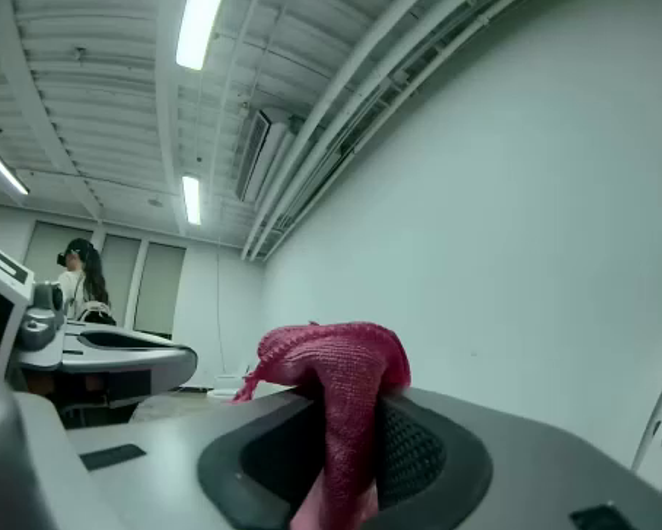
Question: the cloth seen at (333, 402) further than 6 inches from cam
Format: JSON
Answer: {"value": false}

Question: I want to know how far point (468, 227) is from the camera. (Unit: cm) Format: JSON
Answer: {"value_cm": 84.0}

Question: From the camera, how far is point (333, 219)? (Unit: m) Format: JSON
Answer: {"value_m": 2.028}

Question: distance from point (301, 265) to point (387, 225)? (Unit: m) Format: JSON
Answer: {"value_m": 1.445}

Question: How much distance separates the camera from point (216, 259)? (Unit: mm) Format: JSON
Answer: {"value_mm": 4110}

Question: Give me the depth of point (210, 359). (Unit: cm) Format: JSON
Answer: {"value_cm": 351.9}

